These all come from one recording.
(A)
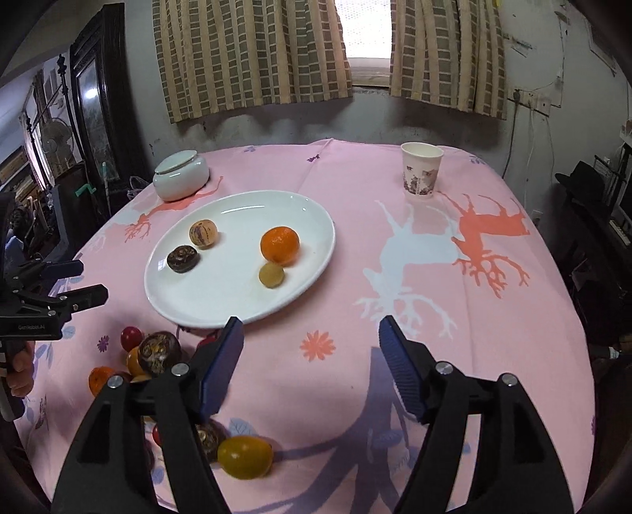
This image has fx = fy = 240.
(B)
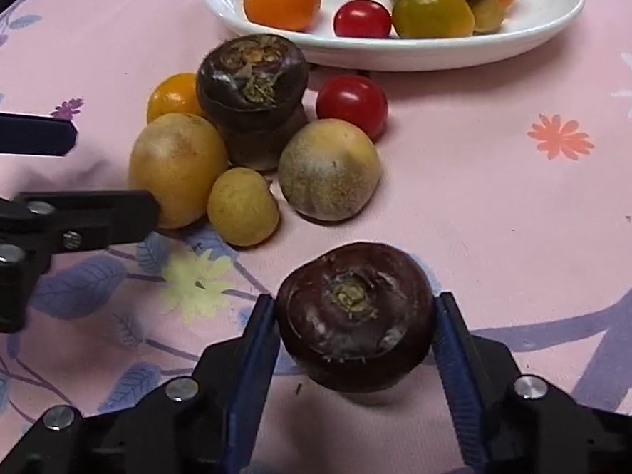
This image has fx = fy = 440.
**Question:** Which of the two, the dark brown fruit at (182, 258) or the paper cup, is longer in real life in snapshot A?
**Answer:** The paper cup

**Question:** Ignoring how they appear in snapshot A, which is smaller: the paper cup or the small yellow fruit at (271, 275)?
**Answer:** The small yellow fruit

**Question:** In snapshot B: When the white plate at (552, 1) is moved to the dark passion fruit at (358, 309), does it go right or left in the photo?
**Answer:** Left

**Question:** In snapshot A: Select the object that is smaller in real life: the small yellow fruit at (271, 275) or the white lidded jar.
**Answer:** The small yellow fruit

